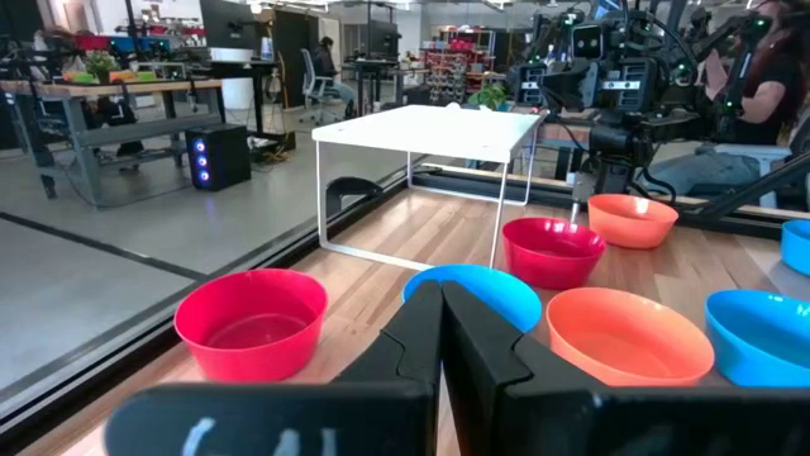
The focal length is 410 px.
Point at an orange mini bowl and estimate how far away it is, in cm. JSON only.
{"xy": [623, 336], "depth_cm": 36.4}
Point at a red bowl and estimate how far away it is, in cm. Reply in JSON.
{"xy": [575, 246], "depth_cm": 51.0}
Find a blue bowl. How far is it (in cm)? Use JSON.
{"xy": [508, 295], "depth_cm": 38.3}
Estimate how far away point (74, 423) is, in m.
0.273
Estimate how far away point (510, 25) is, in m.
3.785
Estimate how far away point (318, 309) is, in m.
0.360
